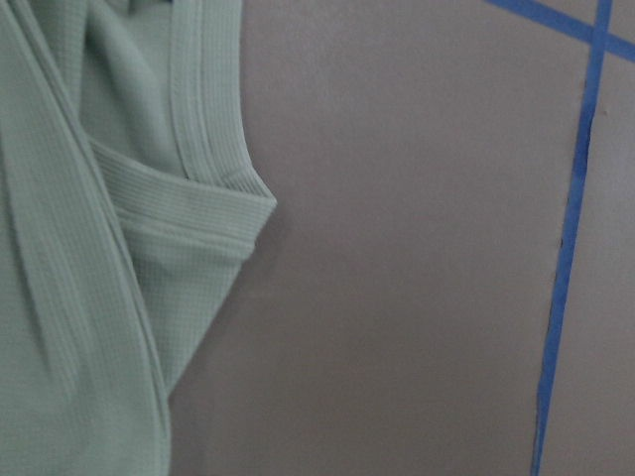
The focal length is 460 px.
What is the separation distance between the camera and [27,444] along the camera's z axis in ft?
0.529

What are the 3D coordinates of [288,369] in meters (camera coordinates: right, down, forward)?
(-0.013, 0.057, 0.198)

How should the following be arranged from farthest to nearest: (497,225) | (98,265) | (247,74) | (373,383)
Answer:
(497,225) → (373,383) → (247,74) → (98,265)

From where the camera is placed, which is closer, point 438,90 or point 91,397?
point 91,397

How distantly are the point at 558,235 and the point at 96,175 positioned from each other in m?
0.224

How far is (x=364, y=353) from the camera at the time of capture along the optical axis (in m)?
0.210

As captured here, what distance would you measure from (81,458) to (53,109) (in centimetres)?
12.6

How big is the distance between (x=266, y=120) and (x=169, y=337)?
3.79 inches

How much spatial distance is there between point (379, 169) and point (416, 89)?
4.2 cm

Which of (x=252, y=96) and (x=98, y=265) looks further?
(x=252, y=96)

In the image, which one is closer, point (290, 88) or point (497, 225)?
point (290, 88)

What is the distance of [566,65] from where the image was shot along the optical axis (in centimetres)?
24.4

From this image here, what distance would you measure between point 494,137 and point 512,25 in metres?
0.058

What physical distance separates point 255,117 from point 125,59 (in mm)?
52

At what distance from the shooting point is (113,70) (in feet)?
0.558

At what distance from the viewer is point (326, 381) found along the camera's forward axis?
0.204 m

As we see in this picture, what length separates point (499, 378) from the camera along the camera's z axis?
0.774ft

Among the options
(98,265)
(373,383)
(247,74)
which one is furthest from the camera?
(373,383)

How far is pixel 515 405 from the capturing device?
240mm

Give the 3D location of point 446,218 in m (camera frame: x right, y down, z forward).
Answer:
(0.062, -0.009, 0.222)

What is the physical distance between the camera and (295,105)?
195 mm

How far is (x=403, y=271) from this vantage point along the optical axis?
0.706 feet

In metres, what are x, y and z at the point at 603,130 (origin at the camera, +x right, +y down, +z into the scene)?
(0.158, -0.059, 0.254)
